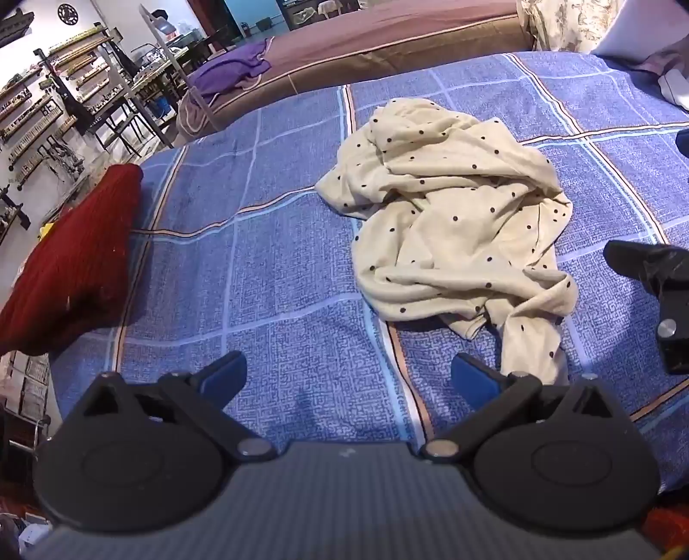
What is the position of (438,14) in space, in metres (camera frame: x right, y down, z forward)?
(0.284, -0.824, 0.726)

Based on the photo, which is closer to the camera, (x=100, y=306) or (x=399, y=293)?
(x=399, y=293)

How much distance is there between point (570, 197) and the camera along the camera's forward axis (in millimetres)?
270

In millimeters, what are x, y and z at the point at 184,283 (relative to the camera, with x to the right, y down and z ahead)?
(-202, 9, 358)

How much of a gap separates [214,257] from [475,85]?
449 millimetres

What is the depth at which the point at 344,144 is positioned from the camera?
357 mm

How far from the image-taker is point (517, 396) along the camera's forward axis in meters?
0.077

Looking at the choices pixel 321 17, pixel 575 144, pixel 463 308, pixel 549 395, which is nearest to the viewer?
pixel 549 395

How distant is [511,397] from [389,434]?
14.7 cm

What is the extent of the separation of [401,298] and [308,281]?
0.355 ft

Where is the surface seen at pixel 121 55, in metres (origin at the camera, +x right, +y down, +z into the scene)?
(-3.251, -3.166, 2.858)

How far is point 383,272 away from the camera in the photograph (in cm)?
23.6

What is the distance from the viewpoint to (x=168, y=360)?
0.298 m

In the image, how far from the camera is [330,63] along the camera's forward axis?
2.460ft

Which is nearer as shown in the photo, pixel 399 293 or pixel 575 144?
pixel 399 293

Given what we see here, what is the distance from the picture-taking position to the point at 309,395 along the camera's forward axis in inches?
9.13

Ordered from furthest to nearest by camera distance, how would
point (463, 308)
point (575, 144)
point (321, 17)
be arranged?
1. point (321, 17)
2. point (575, 144)
3. point (463, 308)

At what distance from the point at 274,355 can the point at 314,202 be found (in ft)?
0.588

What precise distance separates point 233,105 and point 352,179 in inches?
28.09

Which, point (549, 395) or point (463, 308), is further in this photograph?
point (463, 308)

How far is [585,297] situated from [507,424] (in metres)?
0.214

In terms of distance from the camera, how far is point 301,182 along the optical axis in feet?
1.274

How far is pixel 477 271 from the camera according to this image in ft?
0.673
